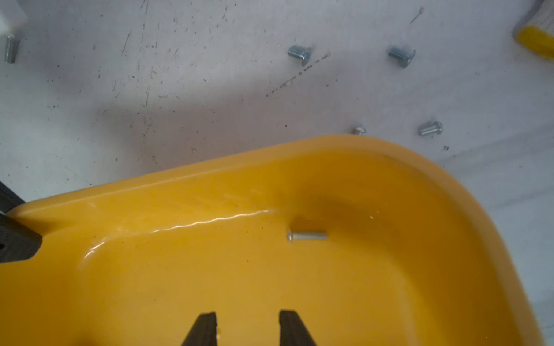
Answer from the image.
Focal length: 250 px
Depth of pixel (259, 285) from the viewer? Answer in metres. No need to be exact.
Approximately 0.17 metres.

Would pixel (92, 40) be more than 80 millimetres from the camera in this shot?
Yes.

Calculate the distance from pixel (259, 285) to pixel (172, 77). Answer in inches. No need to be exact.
Somewhere around 7 inches.

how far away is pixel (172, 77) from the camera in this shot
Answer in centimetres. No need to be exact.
About 19 centimetres from the camera.

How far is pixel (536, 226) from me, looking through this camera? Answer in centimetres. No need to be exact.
Somewhere near 21 centimetres.

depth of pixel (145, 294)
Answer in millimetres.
About 172 millimetres.

